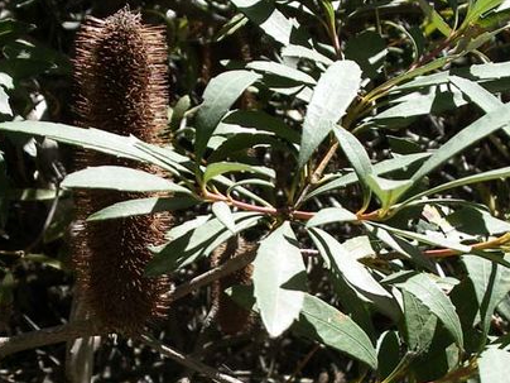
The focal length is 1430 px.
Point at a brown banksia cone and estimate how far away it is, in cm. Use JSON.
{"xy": [121, 111], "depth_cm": 65.4}
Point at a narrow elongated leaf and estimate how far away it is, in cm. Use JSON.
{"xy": [96, 140], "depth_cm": 58.9}
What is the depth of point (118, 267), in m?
0.665
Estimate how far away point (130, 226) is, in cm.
67.7
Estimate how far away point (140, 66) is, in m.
0.664
